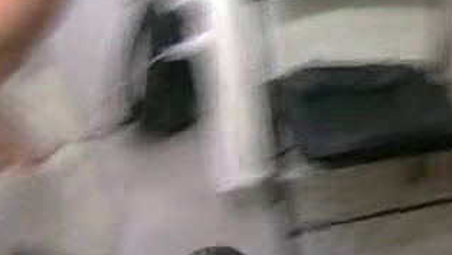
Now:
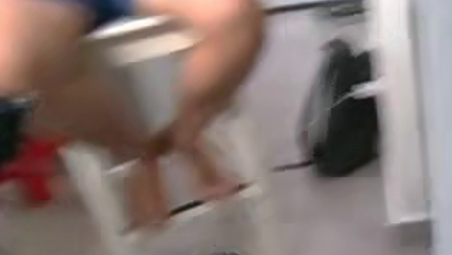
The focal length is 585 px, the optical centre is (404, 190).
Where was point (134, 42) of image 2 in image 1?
out of view
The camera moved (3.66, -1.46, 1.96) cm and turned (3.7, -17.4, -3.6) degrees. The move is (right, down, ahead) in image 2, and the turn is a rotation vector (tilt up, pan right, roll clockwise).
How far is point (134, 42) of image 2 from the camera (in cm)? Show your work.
Same point in image 1: out of view, so can't triangulate
Depth by eye ≈ 93.8 cm
